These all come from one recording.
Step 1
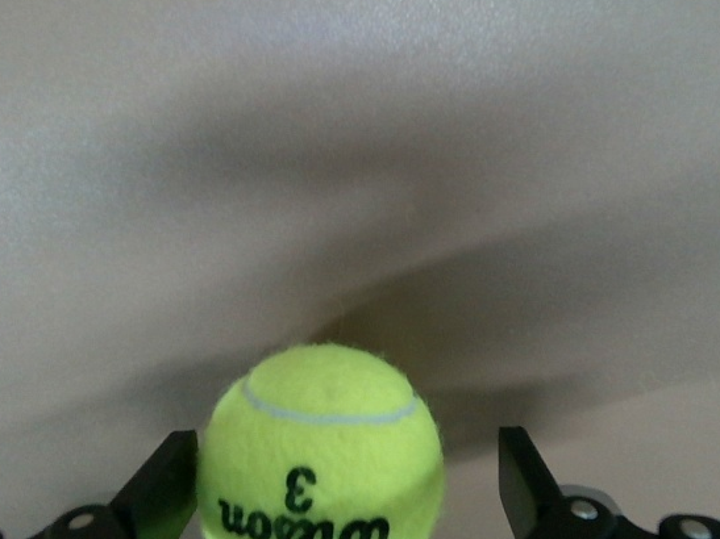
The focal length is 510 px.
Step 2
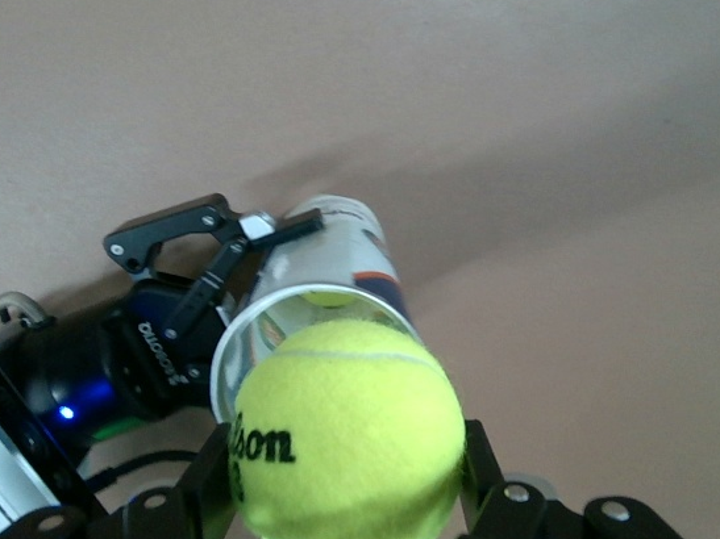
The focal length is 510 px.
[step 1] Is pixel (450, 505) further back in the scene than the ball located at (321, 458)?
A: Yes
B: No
A: Yes

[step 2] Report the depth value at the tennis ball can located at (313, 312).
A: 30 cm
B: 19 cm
B: 19 cm

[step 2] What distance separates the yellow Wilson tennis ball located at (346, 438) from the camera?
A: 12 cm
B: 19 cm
A: 12 cm

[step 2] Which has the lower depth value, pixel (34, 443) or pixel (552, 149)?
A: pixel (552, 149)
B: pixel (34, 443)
B: pixel (34, 443)

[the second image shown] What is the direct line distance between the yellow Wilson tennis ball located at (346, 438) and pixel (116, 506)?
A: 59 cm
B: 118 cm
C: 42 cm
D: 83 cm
C: 42 cm

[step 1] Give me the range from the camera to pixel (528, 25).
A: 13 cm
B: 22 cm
A: 13 cm

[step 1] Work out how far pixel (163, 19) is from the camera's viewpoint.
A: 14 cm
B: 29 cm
A: 14 cm

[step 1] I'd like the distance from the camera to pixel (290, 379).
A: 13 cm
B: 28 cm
A: 13 cm

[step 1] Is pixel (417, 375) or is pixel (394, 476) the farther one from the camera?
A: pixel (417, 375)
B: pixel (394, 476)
A: pixel (417, 375)

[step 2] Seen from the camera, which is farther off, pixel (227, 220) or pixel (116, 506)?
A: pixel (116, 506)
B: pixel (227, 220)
A: pixel (116, 506)

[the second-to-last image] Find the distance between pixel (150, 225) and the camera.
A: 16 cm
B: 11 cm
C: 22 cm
A: 16 cm

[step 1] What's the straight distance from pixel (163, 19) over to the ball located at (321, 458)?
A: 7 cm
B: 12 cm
B: 12 cm

